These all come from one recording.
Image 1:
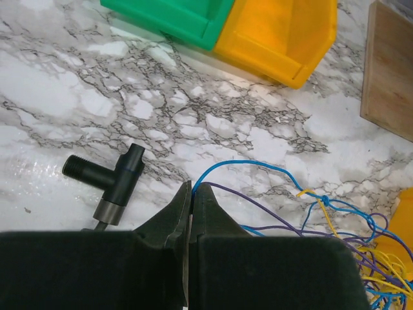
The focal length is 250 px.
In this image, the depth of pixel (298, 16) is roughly thirty-five centimetres.
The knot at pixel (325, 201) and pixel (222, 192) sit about fifteen centimetres from each other.
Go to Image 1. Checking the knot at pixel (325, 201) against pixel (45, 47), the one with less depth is pixel (45, 47).
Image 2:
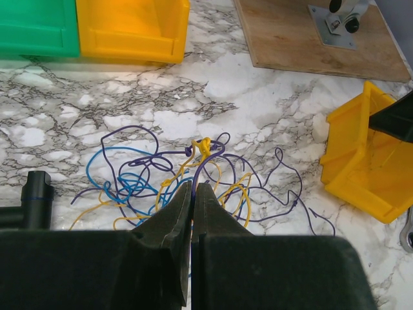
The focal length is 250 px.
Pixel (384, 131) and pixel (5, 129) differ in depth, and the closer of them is pixel (5, 129).
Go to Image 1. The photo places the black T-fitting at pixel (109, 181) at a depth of twenty-three centimetres.
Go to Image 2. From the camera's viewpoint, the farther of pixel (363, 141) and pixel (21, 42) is pixel (363, 141).
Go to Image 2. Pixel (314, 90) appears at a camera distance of forty-five centimetres.
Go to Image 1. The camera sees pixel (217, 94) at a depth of thirty centimetres.
